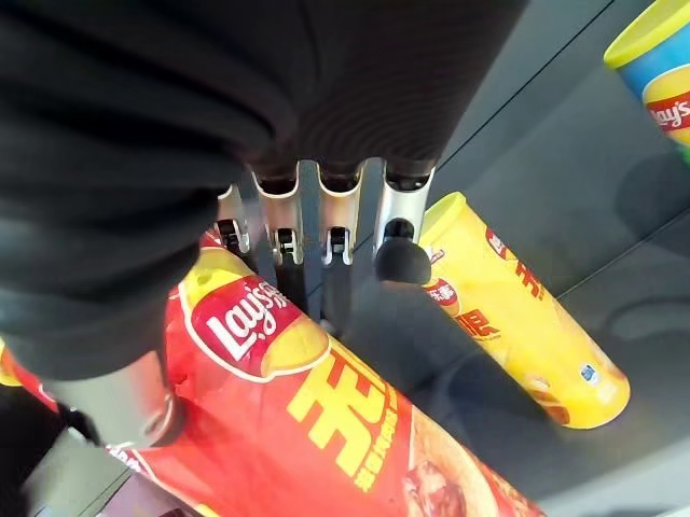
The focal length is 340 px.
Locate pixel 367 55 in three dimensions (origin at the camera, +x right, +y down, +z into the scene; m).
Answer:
(0.006, -0.036, 0.055)

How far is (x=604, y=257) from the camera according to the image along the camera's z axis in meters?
0.383

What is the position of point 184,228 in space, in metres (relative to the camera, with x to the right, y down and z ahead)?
(-0.026, -0.008, 0.061)

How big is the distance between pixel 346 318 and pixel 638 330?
1.004 ft

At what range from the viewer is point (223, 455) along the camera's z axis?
8.5 centimetres

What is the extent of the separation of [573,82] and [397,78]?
0.447 metres

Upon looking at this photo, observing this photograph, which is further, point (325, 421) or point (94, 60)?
point (325, 421)

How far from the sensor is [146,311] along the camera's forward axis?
6.3cm

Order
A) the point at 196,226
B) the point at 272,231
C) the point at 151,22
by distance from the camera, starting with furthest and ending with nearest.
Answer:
the point at 272,231 > the point at 196,226 > the point at 151,22

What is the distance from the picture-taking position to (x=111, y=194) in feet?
0.164

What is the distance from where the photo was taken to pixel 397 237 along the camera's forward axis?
119 millimetres

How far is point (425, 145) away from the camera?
0.083 metres

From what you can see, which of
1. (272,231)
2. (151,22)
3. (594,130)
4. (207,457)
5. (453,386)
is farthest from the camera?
(453,386)

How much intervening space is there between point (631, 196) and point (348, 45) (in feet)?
1.418

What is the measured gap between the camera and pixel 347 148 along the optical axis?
82mm

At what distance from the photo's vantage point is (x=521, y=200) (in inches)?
15.65

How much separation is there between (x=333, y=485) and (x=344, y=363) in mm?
33

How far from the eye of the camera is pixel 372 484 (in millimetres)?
88

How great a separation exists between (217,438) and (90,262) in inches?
2.20

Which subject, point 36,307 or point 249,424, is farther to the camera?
point 249,424

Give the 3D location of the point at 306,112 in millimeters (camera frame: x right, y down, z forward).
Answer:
(-4, -32, 67)

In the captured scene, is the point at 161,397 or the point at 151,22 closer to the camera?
the point at 151,22

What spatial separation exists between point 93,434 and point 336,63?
0.293 ft
